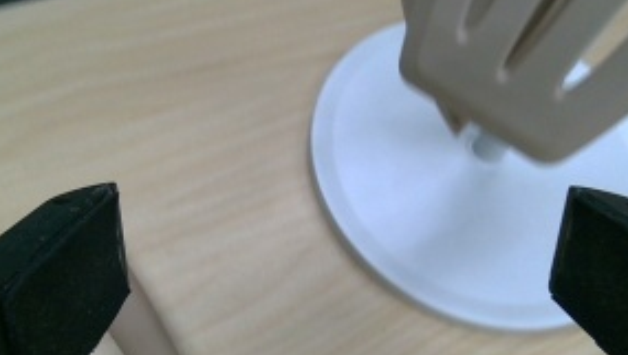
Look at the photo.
The scene depth at the spot at pixel (181,142) is 11 inches.
The spot at pixel (42,76) lies at roughly 11 inches from the camera.
Comparing the spot at pixel (232,327) and the spot at pixel (624,206), the more distant object is the spot at pixel (232,327).
The vector from the spot at pixel (51,195) to the spot at pixel (42,76) has a length of 3 inches.
The spot at pixel (51,195) appears at a camera distance of 10 inches.
The spot at pixel (272,283) is at a depth of 10 inches.
Seen from the camera, the spot at pixel (479,142) lies at a depth of 11 inches.
The segment joining the spot at pixel (272,283) and the spot at pixel (232,327) has a length of 1 inch.
